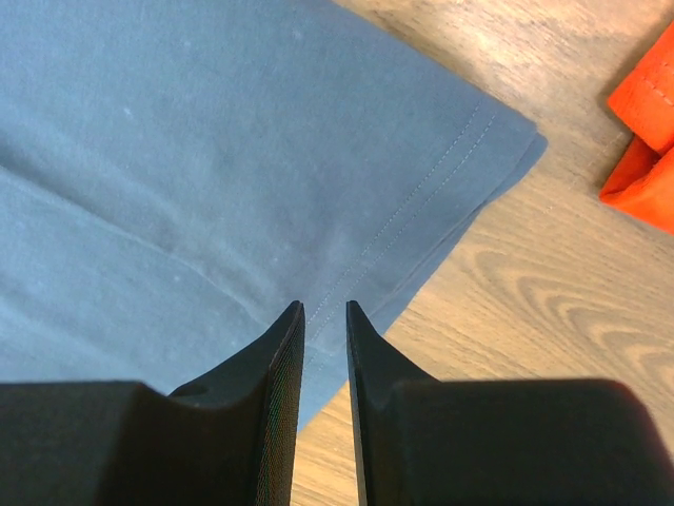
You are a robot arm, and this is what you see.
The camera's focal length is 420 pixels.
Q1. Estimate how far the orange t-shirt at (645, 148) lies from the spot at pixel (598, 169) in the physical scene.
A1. The actual distance between the spot at pixel (598, 169) and the orange t-shirt at (645, 148) is close to 0.016 m.

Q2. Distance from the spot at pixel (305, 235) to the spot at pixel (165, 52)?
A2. The direct distance between the spot at pixel (165, 52) and the spot at pixel (305, 235) works out to 0.087 m.

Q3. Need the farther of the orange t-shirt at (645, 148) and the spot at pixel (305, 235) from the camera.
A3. In this photo, of the orange t-shirt at (645, 148) and the spot at pixel (305, 235), the more distant one is the spot at pixel (305, 235).

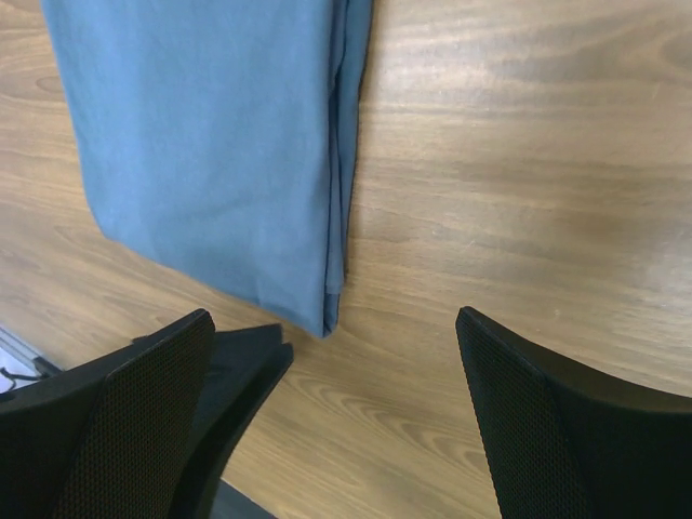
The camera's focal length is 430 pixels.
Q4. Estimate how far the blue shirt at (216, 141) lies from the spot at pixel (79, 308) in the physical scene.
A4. The actual distance between the spot at pixel (79, 308) and the blue shirt at (216, 141) is close to 0.371 m.

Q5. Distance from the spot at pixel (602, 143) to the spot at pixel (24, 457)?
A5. The direct distance between the spot at pixel (24, 457) and the spot at pixel (602, 143) works out to 0.191 m.

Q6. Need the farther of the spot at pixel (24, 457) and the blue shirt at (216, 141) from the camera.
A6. In this photo, of the spot at pixel (24, 457) and the blue shirt at (216, 141), the more distant one is the blue shirt at (216, 141).

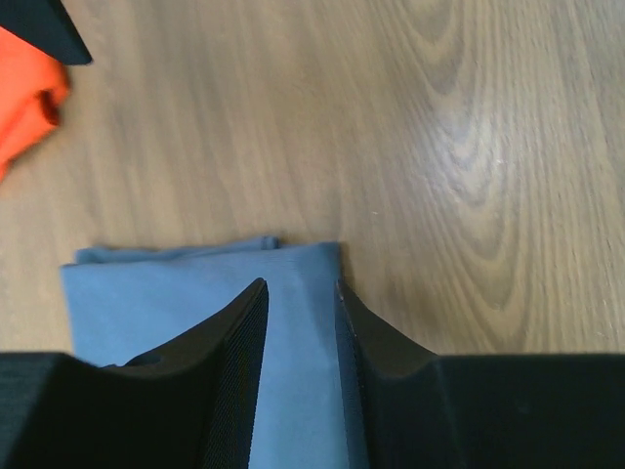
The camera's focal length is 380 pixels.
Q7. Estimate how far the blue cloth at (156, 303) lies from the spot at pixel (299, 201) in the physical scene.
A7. The actual distance between the spot at pixel (299, 201) and the blue cloth at (156, 303) is close to 0.112 m.

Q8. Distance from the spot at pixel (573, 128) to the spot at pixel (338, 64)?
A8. The direct distance between the spot at pixel (338, 64) and the spot at pixel (573, 128) works out to 0.098 m.

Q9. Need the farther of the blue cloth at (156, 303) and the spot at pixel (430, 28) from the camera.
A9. In this photo, of the blue cloth at (156, 303) and the spot at pixel (430, 28), the more distant one is the blue cloth at (156, 303).

